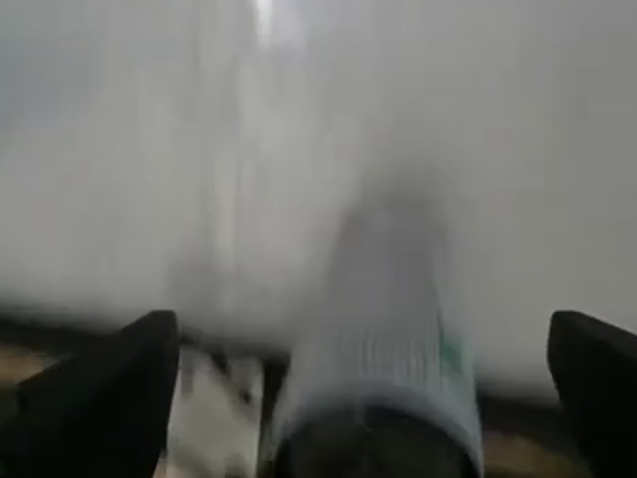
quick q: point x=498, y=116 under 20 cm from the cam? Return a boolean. false
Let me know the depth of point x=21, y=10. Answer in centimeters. 30.8 cm
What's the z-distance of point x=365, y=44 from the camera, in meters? 0.300 m
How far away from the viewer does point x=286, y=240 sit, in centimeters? 34.0 cm
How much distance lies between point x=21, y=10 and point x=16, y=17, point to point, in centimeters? 0.5 cm
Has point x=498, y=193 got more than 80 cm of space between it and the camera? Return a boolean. false
